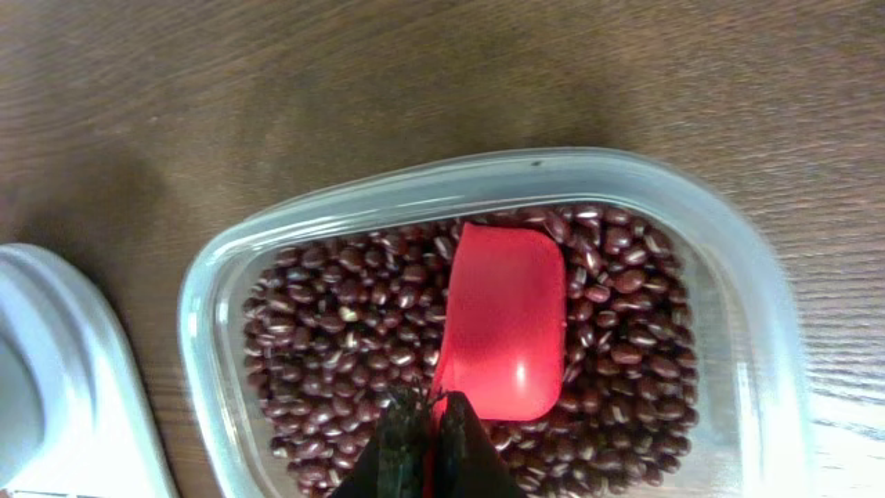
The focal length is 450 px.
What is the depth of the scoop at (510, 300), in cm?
11.5
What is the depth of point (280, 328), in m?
0.140
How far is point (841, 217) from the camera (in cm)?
13.5
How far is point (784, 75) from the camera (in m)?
0.134
